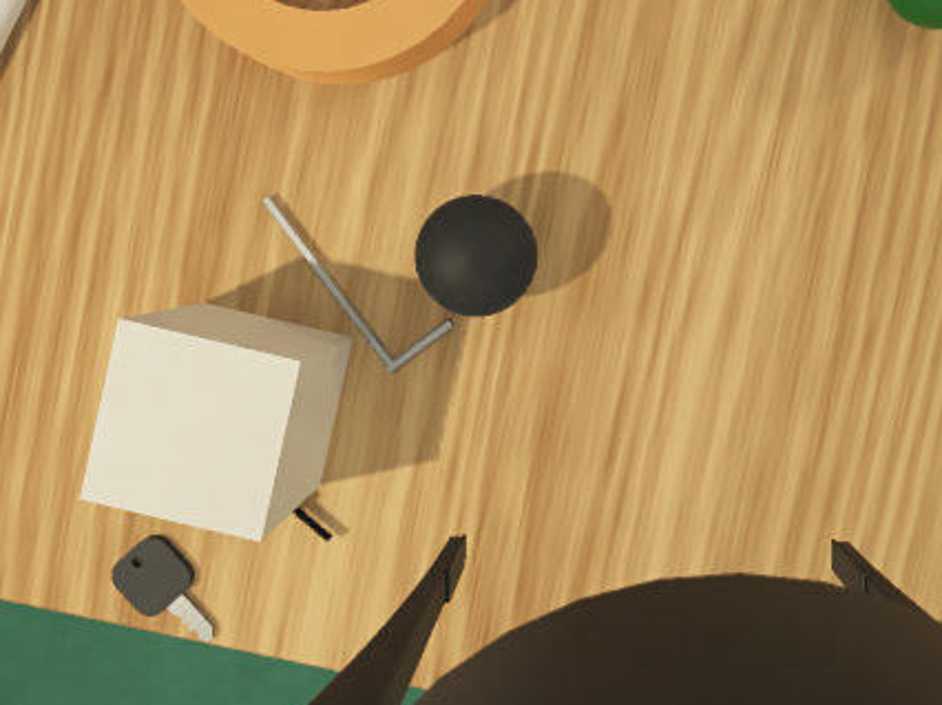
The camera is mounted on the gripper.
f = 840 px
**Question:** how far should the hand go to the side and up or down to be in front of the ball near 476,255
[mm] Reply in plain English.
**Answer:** You'd go 45 mm left and 54 mm up.

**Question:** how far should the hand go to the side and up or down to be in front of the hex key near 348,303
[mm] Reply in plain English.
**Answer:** You'd go 94 mm left and 37 mm up.

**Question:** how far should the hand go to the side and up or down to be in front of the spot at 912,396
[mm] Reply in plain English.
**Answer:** You'd go 101 mm right and 5 mm up.

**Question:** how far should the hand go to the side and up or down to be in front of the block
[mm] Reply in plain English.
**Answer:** You'd go 118 mm left and 7 mm up.

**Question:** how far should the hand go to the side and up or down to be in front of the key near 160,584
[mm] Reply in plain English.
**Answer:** You'd go 162 mm left and 62 mm down.

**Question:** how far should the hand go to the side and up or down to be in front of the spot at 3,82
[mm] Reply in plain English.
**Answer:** You'd go 216 mm left and 114 mm up.

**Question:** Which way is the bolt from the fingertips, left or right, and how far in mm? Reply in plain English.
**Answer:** From here, 107 mm left.

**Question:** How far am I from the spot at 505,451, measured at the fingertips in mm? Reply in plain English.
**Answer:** 149 mm, roughly.

